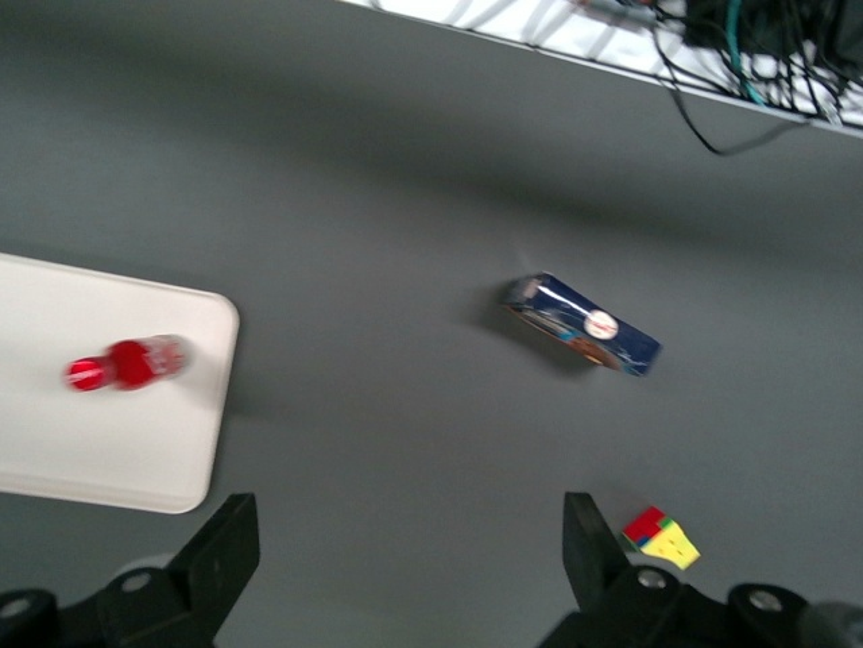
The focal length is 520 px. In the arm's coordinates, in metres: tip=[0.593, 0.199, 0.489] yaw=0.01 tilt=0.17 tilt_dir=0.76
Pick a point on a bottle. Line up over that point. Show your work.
Bottle: at (132, 363)
Going straight down, the gripper lands at: (383, 362)
Offset right in the picture ≈ -0.240 m
Offset up in the picture ≈ 0.018 m
Picture right, in the arm's axes = (cos(yaw), sin(yaw)) = (cos(0.01), sin(0.01)) = (1.000, 0.010)
Picture up, in the arm's axes = (-sin(yaw), cos(yaw)) = (-0.010, 1.000)
Move = offset right * picture right + offset up * picture up = -0.240 * (1.000, 0.010) + 0.018 * (-0.010, 1.000) = (-0.240, 0.016) m
Goal = tip + move = (0.593, 0.199) + (-0.240, 0.016) = (0.353, 0.215) m
Distance to move = sqrt((-0.240)^2 + 0.016^2) = 0.241 m
Lined up to begin with (within 0.02 m)? 0.241 >= 0.02, so no
